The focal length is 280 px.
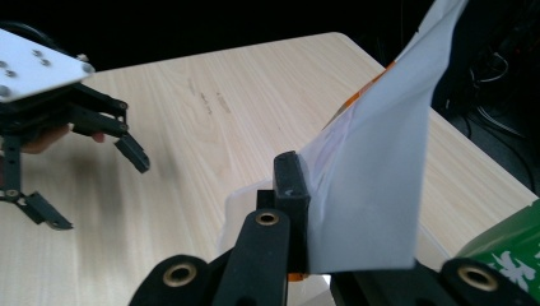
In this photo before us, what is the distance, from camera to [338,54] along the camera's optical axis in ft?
1.76

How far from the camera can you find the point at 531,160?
4.217ft

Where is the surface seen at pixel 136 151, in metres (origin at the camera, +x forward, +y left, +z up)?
(0.273, 0.131, 0.002)

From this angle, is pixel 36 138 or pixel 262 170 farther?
pixel 262 170

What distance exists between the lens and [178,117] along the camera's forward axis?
1.301ft

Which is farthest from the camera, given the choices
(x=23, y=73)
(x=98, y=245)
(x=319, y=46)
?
(x=319, y=46)

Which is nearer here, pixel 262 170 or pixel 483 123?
pixel 262 170

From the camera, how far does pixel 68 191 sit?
12.18 inches

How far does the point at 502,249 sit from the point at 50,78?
28.5cm

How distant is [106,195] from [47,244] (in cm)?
6.7

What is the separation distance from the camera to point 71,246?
10.71 inches

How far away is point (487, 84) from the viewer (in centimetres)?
132.6

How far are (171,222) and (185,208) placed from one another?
0.02 m

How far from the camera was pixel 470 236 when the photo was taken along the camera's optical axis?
31.0 centimetres

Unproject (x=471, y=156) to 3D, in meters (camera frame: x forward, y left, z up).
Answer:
(0.389, -0.286, -0.005)

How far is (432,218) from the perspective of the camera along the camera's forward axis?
0.32 meters

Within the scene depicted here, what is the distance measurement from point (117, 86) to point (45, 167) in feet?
0.54
